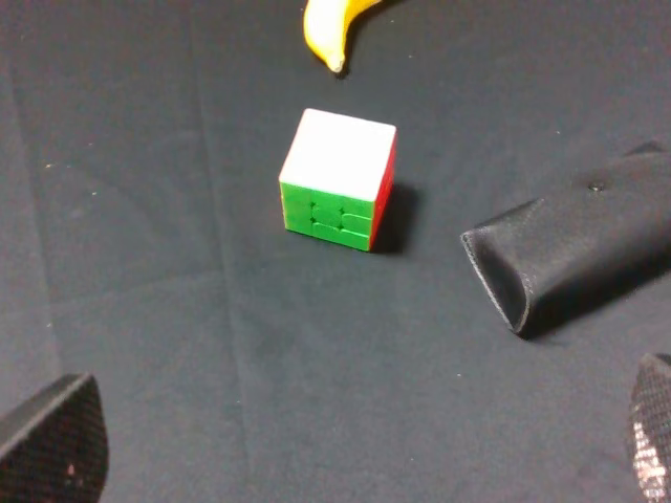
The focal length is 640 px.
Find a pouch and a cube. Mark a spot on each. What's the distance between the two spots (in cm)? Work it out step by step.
Pouch: at (577, 246), depth ≈ 35.9 cm
Cube: at (338, 178), depth ≈ 35.7 cm
Difference across the image ≈ 13.9 cm
Depth difference = 35.9 - 35.7 = 0.2 cm
Total distance = √(difference across the image² + depth difference²) = √(13.9² + 0.2²) = 13.9 cm
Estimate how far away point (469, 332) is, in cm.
36.9
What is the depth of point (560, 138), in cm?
44.1
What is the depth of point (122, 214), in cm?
41.1
